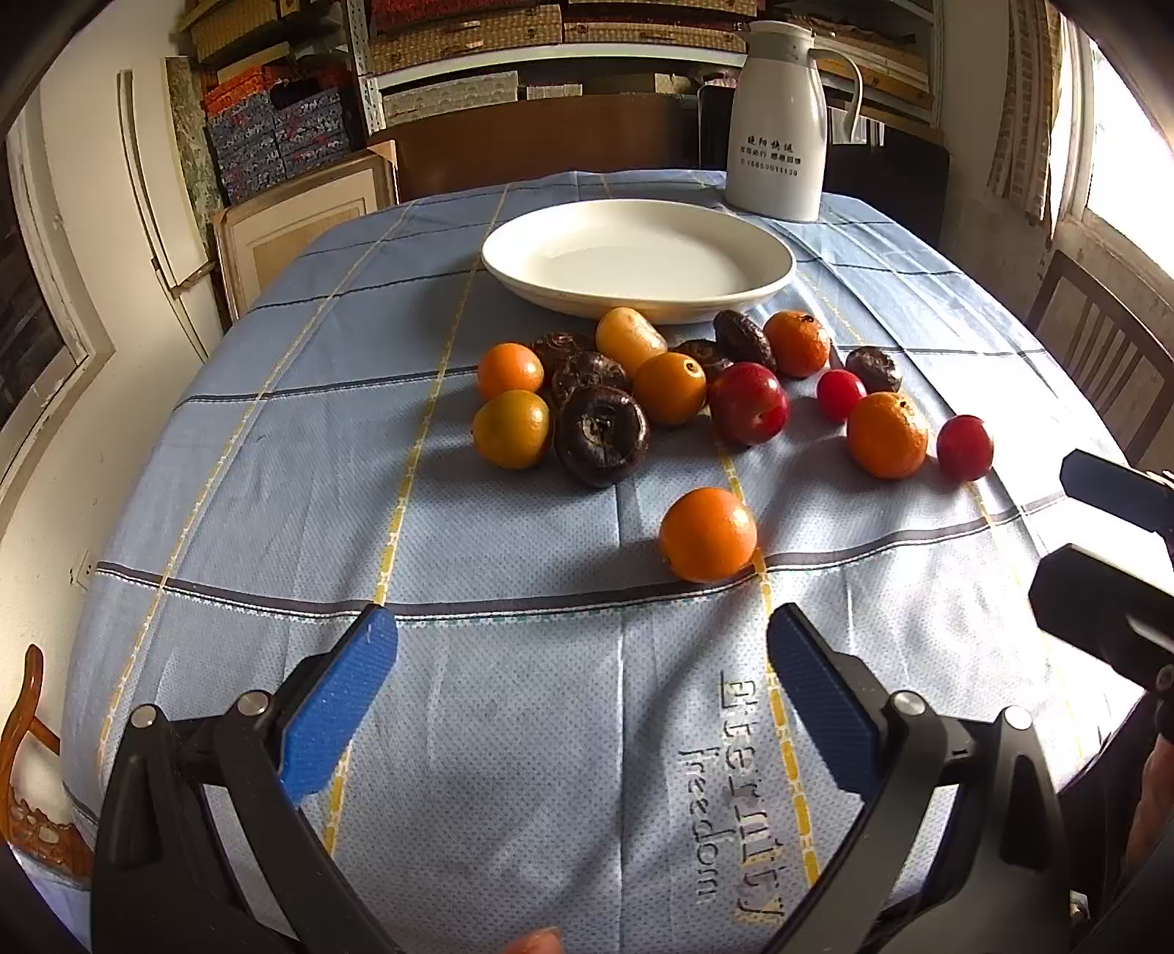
If this photo were turned upside down, which would then appear lower in it: the white jug or the red fruit @ <748, 398>?
Answer:
the white jug
After spinning the image a full circle, would the white jug lie right or left of centre?
Answer:
right
